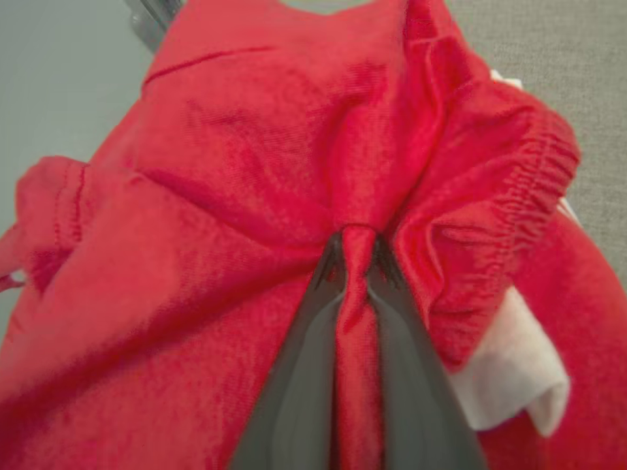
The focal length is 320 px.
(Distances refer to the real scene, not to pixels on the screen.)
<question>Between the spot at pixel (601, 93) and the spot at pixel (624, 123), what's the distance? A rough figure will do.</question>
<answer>2 cm</answer>
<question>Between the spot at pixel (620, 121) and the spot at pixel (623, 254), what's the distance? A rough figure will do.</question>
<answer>6 cm</answer>
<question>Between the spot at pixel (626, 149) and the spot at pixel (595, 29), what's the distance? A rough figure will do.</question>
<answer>8 cm</answer>
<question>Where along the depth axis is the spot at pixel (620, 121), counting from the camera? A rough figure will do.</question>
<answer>12 cm</answer>
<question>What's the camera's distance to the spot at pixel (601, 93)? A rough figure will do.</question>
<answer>13 cm</answer>
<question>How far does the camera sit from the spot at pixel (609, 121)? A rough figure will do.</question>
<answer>12 cm</answer>
